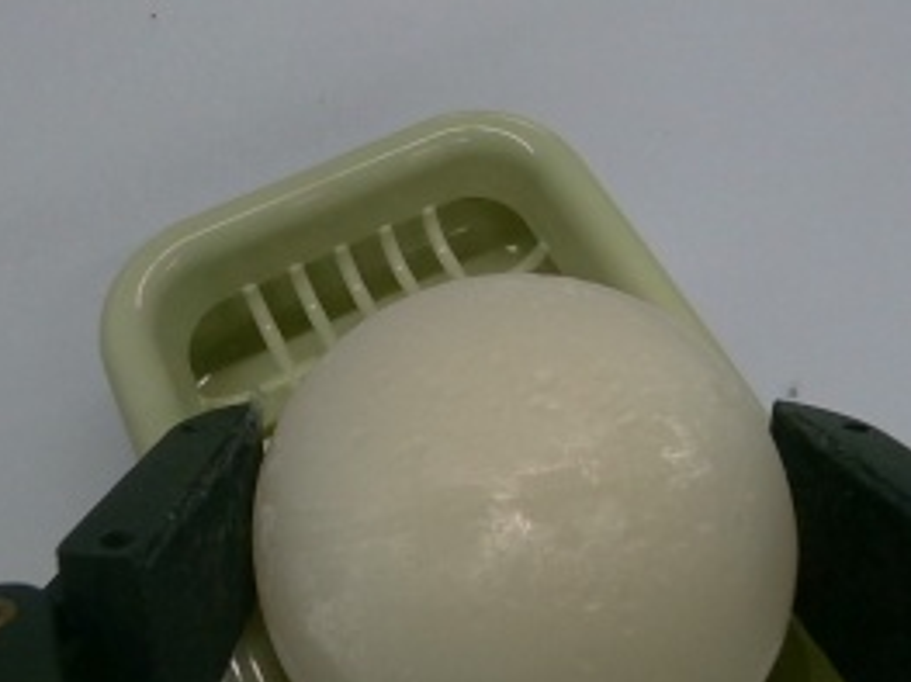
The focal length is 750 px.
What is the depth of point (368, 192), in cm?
12.8
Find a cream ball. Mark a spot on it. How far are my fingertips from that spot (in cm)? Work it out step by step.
Where the fingertips would meet: pixel (500, 458), depth ≈ 11.4 cm
Cream ball: pixel (524, 555), depth ≈ 7.1 cm
Ahead = object depth - fingertip depth = 7.1 - 11.4 = -4.3 cm
Right of the fingertips ≈ -0.1 cm
Down from the fingertips ≈ 0.6 cm
Distance = √(ahead² + right² + down²) = √((-4.3)² + (-0.1)² + 0.6²) = 4.3 cm
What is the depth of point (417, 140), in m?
0.13
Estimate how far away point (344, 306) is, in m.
0.14
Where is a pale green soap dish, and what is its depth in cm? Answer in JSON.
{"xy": [465, 199], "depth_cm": 13.6}
